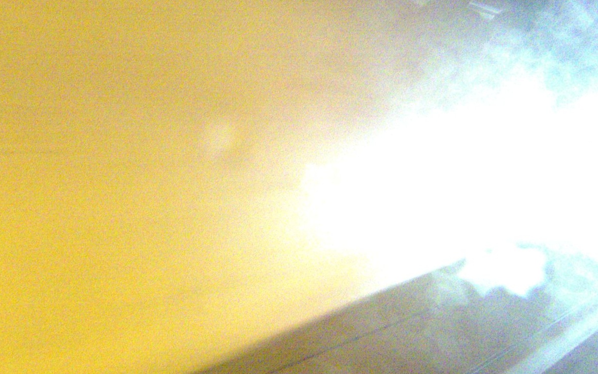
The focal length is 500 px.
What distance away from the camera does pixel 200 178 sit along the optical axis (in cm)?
308

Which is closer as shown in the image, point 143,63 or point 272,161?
point 143,63

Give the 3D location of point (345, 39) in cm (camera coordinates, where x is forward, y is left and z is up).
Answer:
(425, -39, 121)

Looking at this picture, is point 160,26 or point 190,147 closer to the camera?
point 160,26

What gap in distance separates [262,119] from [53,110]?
1.50 meters

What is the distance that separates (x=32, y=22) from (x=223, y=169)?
1392 mm

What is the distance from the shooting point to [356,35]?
4.40m

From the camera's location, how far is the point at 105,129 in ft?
8.65

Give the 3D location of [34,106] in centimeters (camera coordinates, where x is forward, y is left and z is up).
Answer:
(238, 131, 38)

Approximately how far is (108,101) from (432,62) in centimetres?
401

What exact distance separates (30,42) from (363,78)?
2.94 m

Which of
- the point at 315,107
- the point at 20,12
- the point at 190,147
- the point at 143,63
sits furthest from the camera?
the point at 315,107

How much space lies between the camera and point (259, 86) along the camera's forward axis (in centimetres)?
353

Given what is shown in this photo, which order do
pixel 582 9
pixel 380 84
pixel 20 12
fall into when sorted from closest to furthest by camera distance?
pixel 20 12
pixel 380 84
pixel 582 9

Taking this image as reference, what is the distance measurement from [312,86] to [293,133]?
461mm

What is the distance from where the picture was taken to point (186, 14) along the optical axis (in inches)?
117

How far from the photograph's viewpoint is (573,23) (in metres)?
21.8

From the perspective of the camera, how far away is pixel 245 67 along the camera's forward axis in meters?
3.42

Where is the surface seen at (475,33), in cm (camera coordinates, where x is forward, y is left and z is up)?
(650, -226, 190)

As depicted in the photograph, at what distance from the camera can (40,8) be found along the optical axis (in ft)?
7.73

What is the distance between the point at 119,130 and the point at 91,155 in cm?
21

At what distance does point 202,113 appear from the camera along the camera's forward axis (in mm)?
3140

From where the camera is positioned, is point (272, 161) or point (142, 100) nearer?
point (142, 100)
